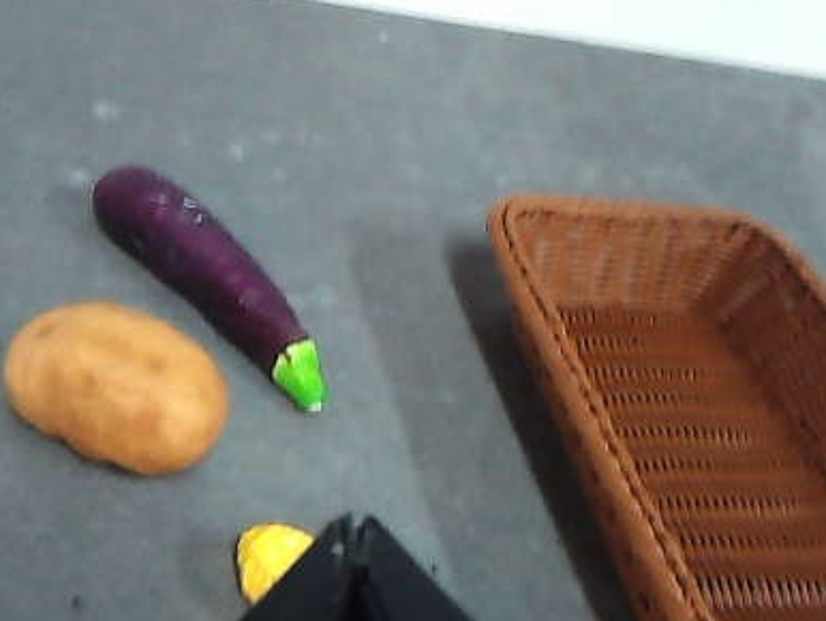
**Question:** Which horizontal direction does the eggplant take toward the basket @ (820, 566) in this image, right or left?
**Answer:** Right

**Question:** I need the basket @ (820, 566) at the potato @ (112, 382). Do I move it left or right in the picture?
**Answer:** Left

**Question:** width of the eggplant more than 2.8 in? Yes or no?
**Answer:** No

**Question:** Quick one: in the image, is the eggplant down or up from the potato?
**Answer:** Up

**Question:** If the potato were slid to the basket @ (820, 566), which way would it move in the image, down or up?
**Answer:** Down

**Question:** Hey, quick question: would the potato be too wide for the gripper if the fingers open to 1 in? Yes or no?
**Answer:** Yes

